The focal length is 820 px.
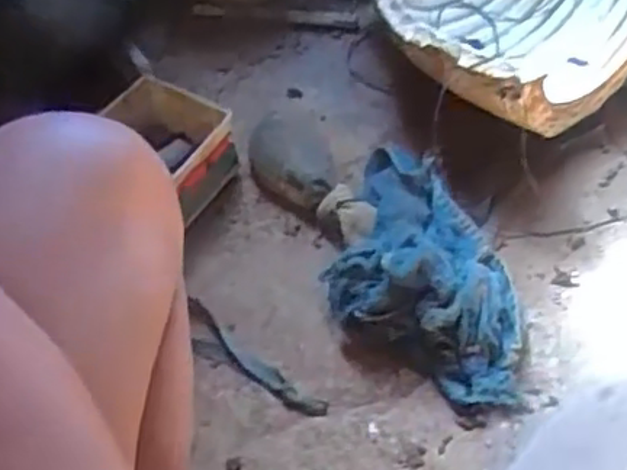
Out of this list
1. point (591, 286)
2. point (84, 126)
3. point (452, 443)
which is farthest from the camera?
point (591, 286)

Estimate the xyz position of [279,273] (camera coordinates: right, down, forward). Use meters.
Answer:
(-0.033, 0.040, 0.897)

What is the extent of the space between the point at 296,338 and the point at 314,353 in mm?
25

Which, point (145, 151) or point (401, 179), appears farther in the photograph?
point (401, 179)

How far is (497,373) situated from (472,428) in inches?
2.29

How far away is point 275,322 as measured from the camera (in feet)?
2.854

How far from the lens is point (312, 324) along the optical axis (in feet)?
2.823

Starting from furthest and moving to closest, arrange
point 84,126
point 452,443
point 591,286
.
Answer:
1. point 591,286
2. point 452,443
3. point 84,126

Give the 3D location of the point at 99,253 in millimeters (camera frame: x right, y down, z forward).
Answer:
(-122, 10, 505)

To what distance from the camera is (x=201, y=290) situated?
897 millimetres

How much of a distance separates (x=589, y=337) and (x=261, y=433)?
1.131ft

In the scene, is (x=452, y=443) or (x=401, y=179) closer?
(x=452, y=443)

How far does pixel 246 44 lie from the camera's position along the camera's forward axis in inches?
43.01

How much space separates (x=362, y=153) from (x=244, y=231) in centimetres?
17.7

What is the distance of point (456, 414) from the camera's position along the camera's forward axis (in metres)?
0.799

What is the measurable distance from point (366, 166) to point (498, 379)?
0.305 m

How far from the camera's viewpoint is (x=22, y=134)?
49.9 cm

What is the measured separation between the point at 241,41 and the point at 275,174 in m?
0.246

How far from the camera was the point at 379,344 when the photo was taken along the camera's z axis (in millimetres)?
821

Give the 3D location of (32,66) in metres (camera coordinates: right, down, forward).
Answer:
(-0.272, -0.169, 0.859)

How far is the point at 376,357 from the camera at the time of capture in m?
0.825

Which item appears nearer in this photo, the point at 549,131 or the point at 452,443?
the point at 452,443

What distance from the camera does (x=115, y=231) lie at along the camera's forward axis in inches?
20.02
